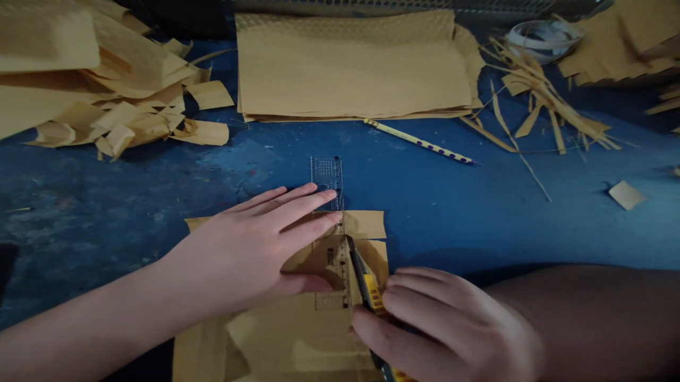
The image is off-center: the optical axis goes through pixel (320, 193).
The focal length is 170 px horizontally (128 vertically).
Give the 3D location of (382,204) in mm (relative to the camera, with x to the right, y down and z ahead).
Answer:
(69, 17, 188)

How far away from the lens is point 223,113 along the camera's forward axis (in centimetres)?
19.8

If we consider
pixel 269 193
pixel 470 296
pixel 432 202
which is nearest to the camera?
pixel 470 296

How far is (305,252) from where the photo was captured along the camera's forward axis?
17.2 cm

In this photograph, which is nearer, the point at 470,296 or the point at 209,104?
the point at 470,296

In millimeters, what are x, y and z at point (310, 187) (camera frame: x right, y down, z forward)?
(-11, -7, 177)

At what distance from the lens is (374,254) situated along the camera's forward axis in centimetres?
16.7

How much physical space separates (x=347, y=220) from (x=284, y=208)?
3.04 inches

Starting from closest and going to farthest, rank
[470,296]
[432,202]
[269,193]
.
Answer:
[470,296] < [269,193] < [432,202]

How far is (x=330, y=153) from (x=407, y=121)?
0.116 meters

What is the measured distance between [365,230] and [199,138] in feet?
0.729

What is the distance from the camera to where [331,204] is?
18.3 cm

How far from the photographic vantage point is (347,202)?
18.6 cm

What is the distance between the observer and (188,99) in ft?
0.639

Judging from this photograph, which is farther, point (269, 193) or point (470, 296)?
point (269, 193)

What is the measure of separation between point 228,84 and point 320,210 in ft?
0.764

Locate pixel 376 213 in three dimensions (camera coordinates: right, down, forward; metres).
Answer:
(0.058, 0.029, 0.178)

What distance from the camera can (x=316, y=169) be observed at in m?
0.191

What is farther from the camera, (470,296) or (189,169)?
(189,169)

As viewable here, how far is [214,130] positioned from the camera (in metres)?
0.184

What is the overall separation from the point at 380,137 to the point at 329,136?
6.4cm

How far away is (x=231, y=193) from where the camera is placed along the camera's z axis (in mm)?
179

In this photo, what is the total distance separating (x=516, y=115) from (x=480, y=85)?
7.4 cm
